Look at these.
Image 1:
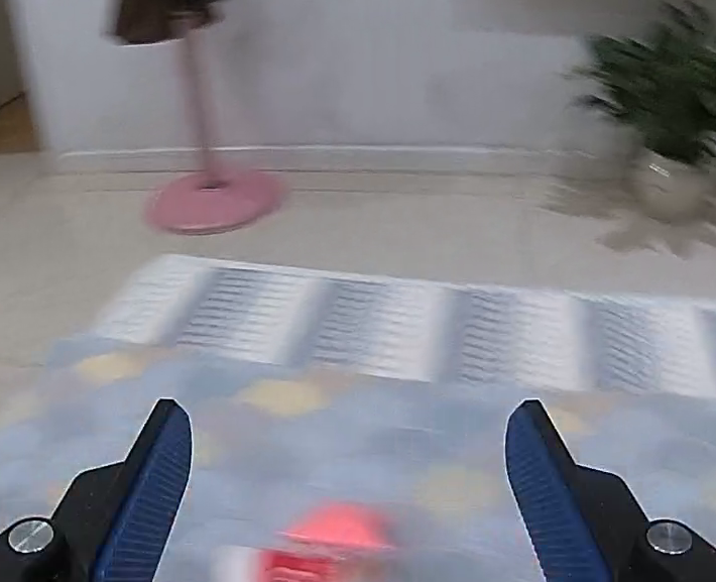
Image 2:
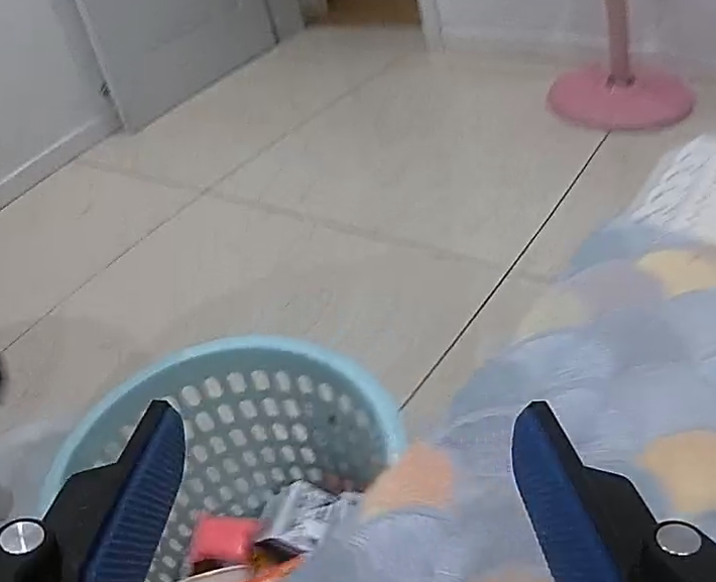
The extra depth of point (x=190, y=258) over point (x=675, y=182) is 82 cm.
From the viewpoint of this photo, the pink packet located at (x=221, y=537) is 51 cm away.
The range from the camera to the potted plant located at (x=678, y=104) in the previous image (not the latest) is 121 cm.
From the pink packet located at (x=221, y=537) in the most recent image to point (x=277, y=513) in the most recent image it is 8 cm.
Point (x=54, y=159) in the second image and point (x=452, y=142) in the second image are 130 cm apart.
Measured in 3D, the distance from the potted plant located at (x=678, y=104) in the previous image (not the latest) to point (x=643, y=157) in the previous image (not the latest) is 21 cm.
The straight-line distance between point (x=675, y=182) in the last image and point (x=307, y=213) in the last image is 93 cm.
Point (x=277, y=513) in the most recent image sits 47 cm from the camera.
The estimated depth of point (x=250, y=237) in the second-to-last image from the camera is 150 cm.
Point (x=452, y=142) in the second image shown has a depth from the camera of 138 cm.
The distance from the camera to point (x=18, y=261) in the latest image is 144 cm.
